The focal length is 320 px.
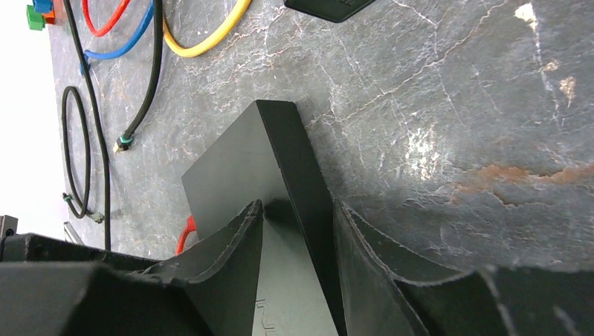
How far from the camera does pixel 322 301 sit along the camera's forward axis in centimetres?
13.4

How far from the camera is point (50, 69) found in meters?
0.741

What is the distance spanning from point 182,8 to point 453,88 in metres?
0.218

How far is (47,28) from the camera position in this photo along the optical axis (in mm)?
720

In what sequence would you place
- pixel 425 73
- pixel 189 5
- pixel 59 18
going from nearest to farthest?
pixel 425 73 < pixel 189 5 < pixel 59 18

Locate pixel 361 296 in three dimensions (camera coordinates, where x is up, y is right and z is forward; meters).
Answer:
(-0.033, 0.016, 0.081)

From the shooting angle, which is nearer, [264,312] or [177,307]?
[177,307]

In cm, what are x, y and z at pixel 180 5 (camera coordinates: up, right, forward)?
(12.5, -9.0, 24.8)

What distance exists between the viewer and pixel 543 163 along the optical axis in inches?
3.70

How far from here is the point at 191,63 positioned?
0.245 metres

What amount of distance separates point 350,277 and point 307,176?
62 mm

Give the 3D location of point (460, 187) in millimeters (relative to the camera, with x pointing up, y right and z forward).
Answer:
(-7, 58, 112)

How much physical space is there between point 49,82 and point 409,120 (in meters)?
0.889

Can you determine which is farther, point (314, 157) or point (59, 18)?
point (59, 18)

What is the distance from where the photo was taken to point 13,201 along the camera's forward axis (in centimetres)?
73.6

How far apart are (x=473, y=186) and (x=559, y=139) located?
2.8 centimetres

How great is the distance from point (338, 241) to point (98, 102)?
45.7 cm

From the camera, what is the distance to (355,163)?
144mm

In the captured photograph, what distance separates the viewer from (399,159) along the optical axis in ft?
0.421

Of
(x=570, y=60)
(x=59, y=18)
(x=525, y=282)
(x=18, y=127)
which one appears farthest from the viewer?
(x=18, y=127)

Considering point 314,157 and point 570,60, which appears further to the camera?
point 314,157

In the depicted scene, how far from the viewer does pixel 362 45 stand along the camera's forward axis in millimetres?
135

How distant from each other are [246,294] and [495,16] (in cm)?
11.7
